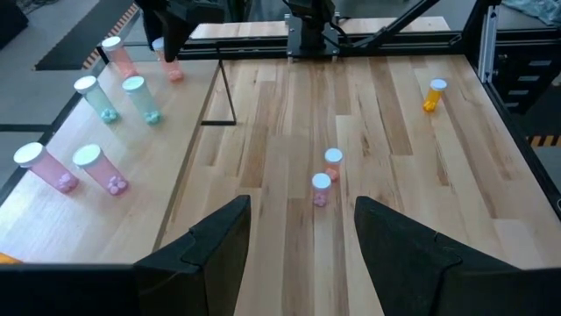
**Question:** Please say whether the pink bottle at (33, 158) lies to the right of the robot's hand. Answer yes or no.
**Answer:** no

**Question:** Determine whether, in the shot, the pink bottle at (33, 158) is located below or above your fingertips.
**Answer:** above

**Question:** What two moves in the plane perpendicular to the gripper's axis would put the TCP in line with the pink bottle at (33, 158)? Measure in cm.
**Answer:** 25.5 cm to the left, then 3.7 cm down

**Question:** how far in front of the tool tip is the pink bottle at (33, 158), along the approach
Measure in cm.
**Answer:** about 16.2 cm

